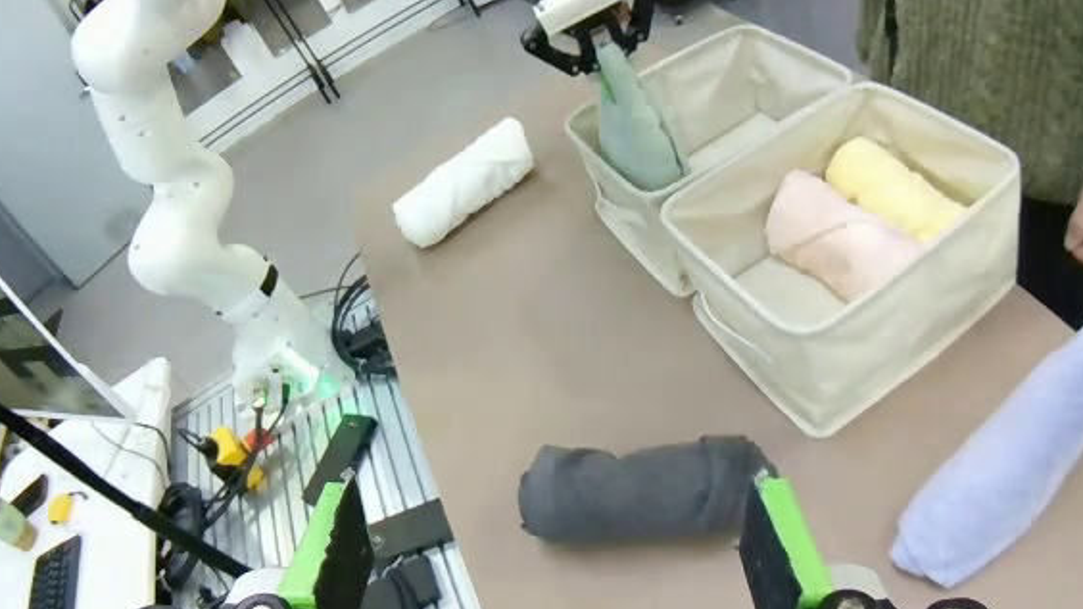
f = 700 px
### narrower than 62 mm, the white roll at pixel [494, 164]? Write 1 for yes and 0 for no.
0

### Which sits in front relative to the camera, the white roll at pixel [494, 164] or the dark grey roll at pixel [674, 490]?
The dark grey roll

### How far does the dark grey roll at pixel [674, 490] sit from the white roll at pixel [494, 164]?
576 mm

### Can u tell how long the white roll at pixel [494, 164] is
216 mm

